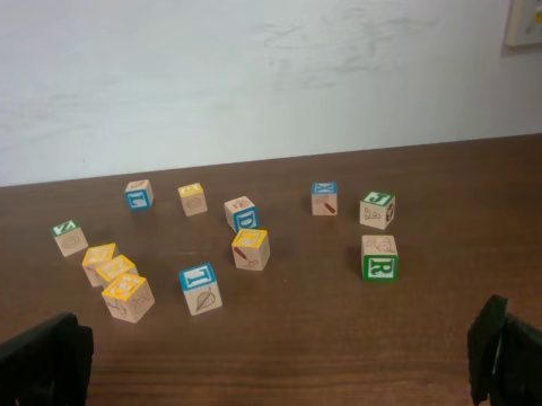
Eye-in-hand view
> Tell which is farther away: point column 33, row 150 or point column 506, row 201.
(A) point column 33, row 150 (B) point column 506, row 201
(A) point column 33, row 150
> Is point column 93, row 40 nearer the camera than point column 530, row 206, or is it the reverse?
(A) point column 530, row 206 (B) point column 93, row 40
(A) point column 530, row 206
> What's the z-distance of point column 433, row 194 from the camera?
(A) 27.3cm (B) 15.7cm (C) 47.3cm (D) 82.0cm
(C) 47.3cm
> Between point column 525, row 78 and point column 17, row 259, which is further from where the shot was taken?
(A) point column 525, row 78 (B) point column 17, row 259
(A) point column 525, row 78
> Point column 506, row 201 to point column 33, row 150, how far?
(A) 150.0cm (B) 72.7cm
(B) 72.7cm
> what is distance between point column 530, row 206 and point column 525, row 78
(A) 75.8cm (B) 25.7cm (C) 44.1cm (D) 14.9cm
(B) 25.7cm
